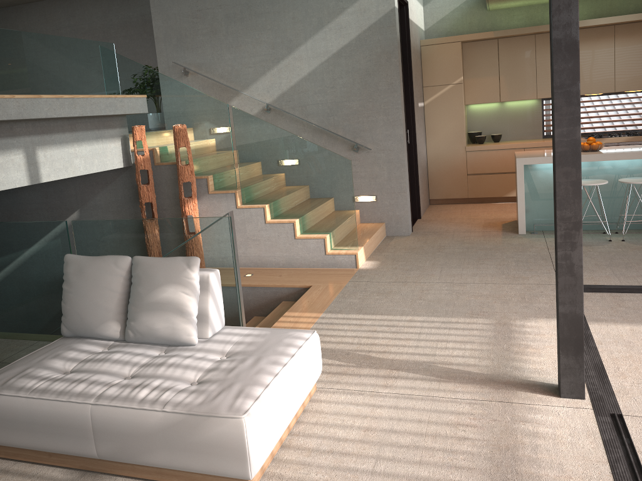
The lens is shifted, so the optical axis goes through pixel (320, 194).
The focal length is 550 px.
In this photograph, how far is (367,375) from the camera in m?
3.41

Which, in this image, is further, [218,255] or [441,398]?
[218,255]

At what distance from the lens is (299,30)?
6910 mm

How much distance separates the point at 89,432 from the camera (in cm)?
257

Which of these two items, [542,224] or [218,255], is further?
[542,224]

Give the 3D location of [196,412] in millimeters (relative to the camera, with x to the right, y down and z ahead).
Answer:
(-536, 942, 2387)

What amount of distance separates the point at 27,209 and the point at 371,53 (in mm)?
4667

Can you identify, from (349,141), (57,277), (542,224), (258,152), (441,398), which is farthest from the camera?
(349,141)

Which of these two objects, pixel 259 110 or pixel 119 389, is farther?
pixel 259 110

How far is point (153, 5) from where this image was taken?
747 cm

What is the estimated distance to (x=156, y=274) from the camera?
10.4ft

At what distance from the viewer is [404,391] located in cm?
319

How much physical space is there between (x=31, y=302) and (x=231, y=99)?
12.4ft

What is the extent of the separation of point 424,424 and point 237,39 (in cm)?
563

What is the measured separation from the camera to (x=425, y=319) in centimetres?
420

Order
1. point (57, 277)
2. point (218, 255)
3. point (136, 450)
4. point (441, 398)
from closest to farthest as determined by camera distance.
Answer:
point (136, 450) < point (441, 398) < point (218, 255) < point (57, 277)

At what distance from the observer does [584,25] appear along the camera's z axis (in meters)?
7.75

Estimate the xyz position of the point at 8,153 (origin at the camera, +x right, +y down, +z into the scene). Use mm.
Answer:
(-2670, -350, 4733)

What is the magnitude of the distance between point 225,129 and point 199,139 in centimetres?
34

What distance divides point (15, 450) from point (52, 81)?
3.43 meters

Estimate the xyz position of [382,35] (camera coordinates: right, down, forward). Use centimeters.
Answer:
(74, -190, 661)

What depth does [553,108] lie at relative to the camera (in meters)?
2.76

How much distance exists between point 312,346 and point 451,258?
3.03m
